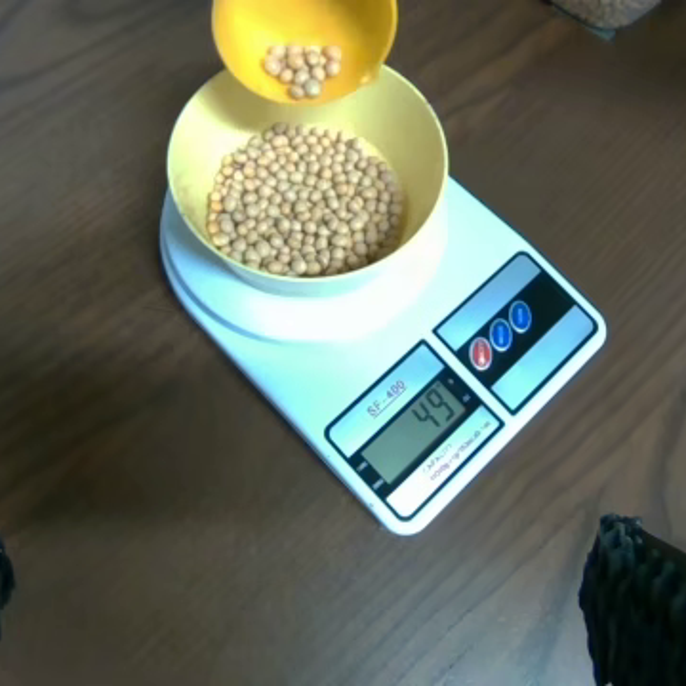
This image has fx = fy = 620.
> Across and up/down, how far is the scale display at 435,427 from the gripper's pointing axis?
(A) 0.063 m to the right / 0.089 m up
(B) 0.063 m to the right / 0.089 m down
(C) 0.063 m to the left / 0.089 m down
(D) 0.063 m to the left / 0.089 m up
B
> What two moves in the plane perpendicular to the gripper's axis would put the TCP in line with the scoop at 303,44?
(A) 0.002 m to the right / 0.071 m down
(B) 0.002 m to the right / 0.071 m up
B
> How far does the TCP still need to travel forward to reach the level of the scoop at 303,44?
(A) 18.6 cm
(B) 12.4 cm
A
